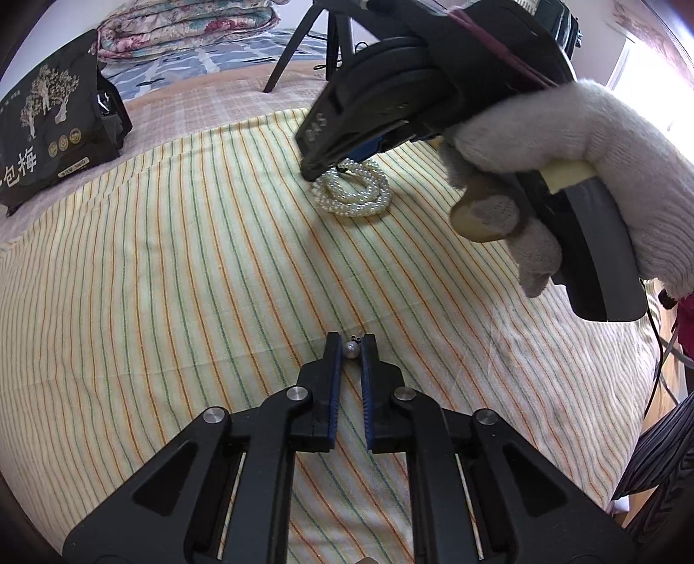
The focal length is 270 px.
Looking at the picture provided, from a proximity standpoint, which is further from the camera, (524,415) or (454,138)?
(524,415)

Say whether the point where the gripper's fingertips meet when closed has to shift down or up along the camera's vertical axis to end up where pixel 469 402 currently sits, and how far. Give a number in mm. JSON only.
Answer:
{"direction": "down", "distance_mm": 30}

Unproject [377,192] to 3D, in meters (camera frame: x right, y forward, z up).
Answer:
(0.020, 0.181, 0.057)

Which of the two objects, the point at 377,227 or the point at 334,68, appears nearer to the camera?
the point at 377,227

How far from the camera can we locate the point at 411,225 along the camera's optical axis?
0.172 m

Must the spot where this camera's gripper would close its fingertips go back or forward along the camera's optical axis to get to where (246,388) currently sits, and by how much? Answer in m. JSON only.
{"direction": "back", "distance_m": 0.028}

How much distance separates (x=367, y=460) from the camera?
0.310 feet

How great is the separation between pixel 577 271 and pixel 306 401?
0.112 meters

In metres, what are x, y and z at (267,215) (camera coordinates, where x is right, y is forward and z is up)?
(-0.049, 0.156, 0.036)

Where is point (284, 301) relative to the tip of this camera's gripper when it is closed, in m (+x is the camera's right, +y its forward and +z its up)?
(-0.031, -0.002, 0.021)

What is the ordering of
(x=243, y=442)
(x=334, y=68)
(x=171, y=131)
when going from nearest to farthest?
1. (x=243, y=442)
2. (x=171, y=131)
3. (x=334, y=68)

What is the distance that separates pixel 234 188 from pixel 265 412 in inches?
5.82

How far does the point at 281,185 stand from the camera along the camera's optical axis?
0.564 feet

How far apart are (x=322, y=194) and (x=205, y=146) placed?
0.119 metres

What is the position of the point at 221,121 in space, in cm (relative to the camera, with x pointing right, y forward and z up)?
(-12.9, 21.7, 15.6)

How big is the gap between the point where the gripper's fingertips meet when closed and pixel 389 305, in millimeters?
29

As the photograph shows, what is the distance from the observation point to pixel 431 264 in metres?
0.157

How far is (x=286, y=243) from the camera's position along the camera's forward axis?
0.147 meters

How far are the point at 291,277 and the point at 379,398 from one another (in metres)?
0.079

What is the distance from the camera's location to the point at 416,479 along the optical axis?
0.154ft

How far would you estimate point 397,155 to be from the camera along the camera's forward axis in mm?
220

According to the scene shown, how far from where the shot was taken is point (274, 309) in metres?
0.125

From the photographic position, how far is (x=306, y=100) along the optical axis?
27.3 centimetres

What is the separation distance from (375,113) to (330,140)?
0.071 feet

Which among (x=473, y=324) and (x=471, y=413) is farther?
(x=473, y=324)

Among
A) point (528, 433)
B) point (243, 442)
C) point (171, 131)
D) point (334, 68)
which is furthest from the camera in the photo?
point (334, 68)
